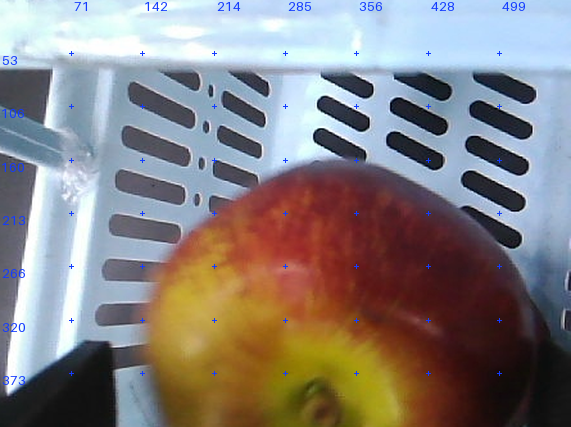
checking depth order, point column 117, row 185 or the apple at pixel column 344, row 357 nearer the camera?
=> the apple at pixel column 344, row 357
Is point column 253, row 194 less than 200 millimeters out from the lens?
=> yep
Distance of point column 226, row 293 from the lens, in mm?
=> about 111 millimeters
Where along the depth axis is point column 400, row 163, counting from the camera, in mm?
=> about 322 millimeters
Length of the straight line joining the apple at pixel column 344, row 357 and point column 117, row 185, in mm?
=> about 152 millimeters
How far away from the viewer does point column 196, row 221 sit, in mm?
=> about 252 millimeters
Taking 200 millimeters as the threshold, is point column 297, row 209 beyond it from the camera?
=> nope
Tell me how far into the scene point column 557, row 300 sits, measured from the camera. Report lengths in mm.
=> about 283 millimeters
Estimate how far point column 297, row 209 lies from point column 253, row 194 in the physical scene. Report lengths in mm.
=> about 11 millimeters
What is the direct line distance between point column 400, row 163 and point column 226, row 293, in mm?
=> about 226 millimeters
